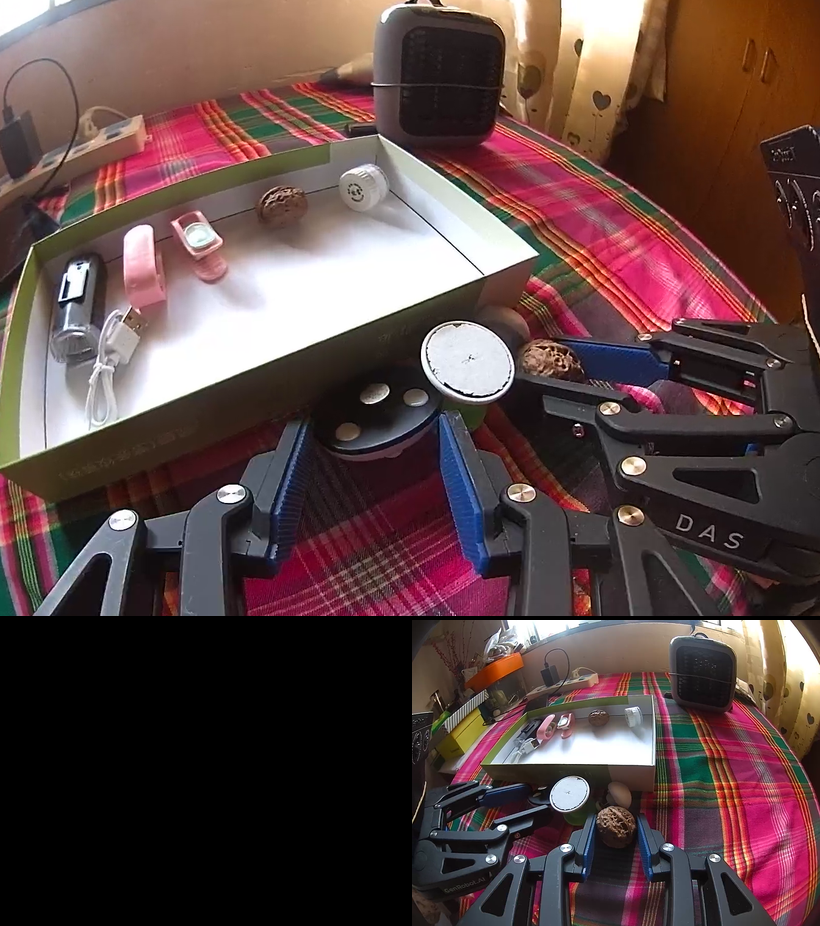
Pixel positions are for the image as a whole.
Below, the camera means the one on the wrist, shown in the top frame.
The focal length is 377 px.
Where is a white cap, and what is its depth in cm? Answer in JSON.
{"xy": [364, 187], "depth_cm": 21.2}
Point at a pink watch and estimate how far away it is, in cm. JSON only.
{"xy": [198, 240], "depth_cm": 17.1}
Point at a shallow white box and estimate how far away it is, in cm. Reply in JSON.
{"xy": [278, 359], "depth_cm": 11.2}
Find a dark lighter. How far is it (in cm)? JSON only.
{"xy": [79, 308], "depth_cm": 13.9}
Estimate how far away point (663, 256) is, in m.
0.237
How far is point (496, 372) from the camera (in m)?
0.123
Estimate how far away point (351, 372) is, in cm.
13.8
